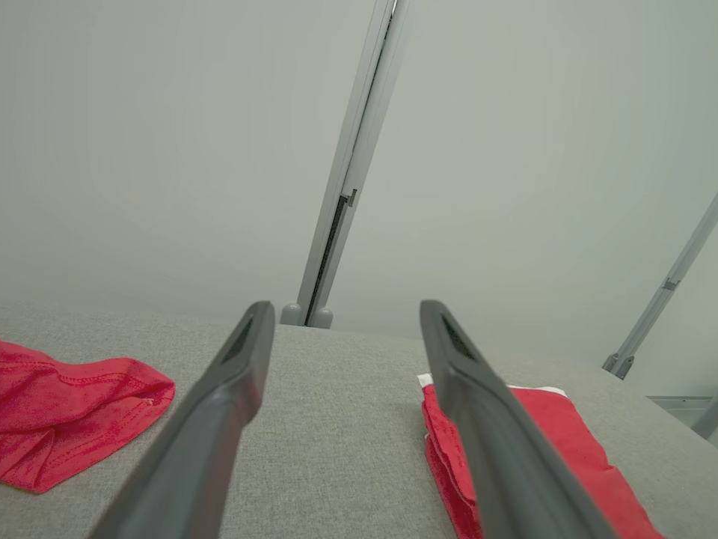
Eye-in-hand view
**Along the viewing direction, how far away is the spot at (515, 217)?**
32.8 inches

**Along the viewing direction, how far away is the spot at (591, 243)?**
36.5 inches

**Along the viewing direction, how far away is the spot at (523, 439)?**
2.5 inches

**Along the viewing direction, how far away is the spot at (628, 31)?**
28.6 inches

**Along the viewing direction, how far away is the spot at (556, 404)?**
13.1 inches

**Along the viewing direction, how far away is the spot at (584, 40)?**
27.9 inches

